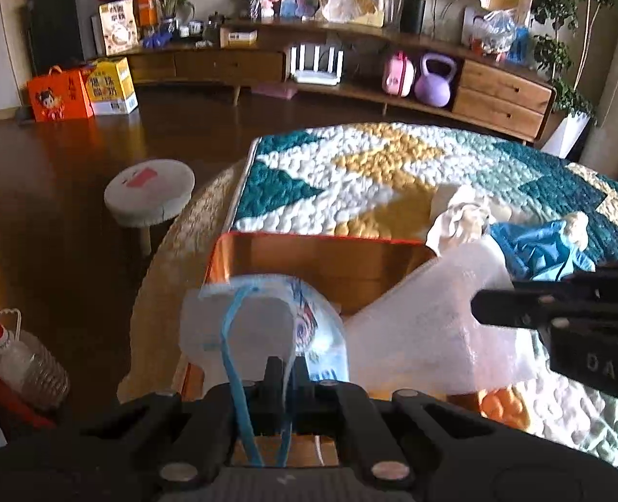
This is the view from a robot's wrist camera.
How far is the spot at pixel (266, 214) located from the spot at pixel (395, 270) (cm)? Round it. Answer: 16 centimetres
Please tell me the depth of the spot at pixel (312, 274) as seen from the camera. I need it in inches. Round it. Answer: 13 inches
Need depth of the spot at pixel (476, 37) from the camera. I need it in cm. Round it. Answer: 151 centimetres
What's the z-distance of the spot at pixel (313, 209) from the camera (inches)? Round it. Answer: 16 inches
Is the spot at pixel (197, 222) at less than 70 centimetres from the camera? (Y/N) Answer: Y
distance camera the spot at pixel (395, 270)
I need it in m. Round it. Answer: 0.32 metres
